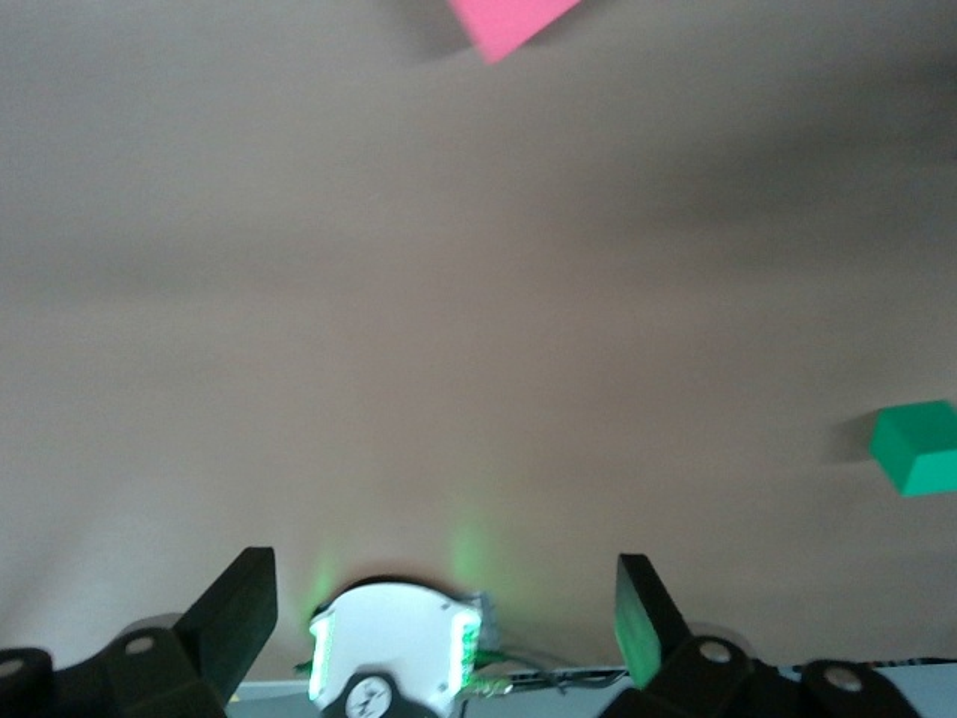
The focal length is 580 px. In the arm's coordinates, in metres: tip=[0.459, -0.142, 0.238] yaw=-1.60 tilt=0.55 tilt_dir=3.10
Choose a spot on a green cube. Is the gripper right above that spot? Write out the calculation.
Green cube: pixel (915, 434)
Going straight down, the gripper lands at: (467, 231)
Offset right in the image ≈ 0.337 m
Offset up in the image ≈ -0.159 m
Image right, in the arm's axes = (cos(yaw), sin(yaw)) = (cos(-1.60), sin(-1.60)) = (-0.029, -1.000)
Image up, in the arm's axes = (-sin(yaw), cos(yaw)) = (1.000, -0.029)
Move = offset right × image right + offset up × image up = 0.337 × (-0.029, -1.000) + (-0.159) × (1.000, -0.029) = (-0.169, -0.332) m
Goal = tip + move = (0.459, -0.142) + (-0.169, -0.332) = (0.290, -0.474) m
Distance to move = √((-0.169)² + (-0.332)²) = 0.373 m
Lined up (within 0.02 m)? 0.373 ≥ 0.02, so no
